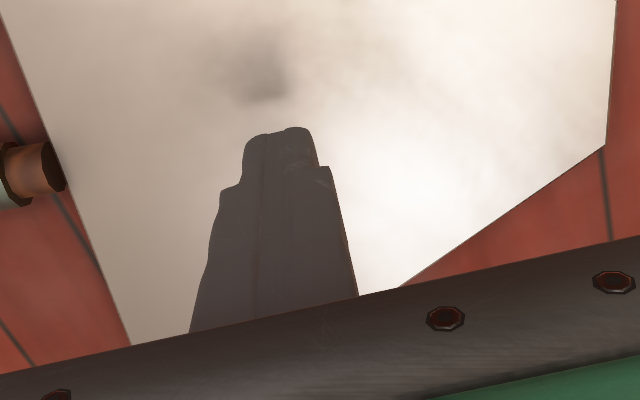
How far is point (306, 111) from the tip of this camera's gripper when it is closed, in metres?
0.048

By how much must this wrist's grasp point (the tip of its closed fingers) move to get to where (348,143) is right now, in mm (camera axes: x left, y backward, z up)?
(-23, -47, 12)

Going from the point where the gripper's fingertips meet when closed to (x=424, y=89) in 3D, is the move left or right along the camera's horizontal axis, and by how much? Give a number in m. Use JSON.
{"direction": "right", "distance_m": 0.053}

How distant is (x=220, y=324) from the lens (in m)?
0.095

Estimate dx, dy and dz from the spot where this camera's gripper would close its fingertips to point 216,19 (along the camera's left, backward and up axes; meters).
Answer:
(0.027, -0.024, 0.056)

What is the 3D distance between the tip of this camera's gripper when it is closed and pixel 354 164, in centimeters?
5.8

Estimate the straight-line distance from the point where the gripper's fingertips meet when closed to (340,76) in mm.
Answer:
54

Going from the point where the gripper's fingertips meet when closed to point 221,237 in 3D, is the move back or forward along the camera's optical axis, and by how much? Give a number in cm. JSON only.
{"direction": "back", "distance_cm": 6.2}

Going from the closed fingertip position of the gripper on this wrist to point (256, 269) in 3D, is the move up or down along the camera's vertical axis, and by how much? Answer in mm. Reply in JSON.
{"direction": "down", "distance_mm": 25}

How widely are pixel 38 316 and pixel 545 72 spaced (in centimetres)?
25.9

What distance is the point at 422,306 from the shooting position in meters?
0.072

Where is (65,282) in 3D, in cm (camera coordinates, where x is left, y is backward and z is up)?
(12.3, -27.0, -4.0)

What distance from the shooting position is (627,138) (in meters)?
0.254

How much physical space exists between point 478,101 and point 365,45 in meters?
0.052

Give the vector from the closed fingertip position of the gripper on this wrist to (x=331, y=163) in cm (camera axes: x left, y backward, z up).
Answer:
(-1.6, -5.1, 0.4)

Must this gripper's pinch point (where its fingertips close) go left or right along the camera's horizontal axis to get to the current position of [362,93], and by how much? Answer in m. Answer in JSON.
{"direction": "right", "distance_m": 0.028}

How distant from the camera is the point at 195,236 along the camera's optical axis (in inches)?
9.84

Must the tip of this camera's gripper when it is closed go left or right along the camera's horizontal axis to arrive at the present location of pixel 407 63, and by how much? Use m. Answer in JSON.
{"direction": "right", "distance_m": 0.046}

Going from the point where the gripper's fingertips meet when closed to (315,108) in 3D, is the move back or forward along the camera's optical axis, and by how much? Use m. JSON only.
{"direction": "forward", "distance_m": 0.040}

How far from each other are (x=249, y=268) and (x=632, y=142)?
218mm
